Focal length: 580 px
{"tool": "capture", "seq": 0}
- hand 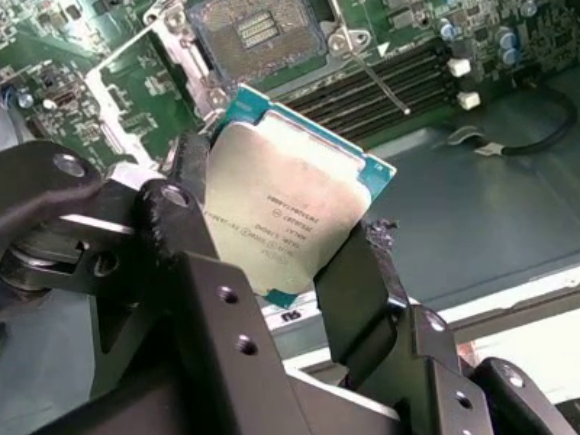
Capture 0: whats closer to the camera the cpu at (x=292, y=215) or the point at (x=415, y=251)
cpu at (x=292, y=215)
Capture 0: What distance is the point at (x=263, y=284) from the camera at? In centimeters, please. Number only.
16.0
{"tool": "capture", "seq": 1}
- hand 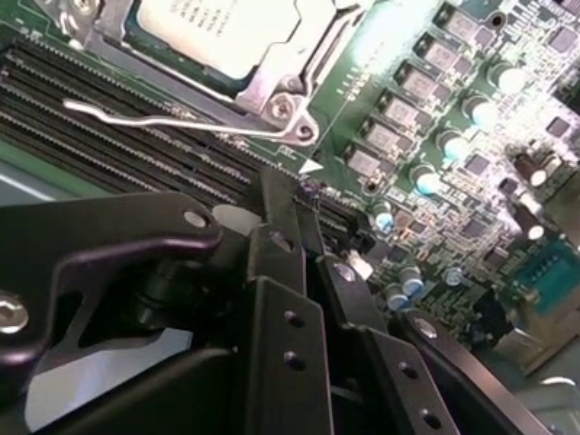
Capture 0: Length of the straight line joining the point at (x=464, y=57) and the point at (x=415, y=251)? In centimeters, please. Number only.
10.9
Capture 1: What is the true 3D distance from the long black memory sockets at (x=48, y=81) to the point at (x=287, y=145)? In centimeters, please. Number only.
8.3
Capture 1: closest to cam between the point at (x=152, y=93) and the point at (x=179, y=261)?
point at (x=179, y=261)
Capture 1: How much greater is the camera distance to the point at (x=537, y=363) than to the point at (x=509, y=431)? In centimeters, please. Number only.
11.8
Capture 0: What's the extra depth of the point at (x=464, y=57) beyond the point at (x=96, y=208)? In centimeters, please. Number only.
20.0
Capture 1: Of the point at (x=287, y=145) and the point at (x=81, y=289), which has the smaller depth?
point at (x=81, y=289)
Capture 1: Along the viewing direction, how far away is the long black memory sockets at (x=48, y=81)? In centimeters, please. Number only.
18.4
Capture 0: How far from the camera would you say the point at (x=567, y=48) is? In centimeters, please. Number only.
31.9
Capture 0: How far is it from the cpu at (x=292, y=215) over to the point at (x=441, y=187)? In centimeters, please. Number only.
16.7
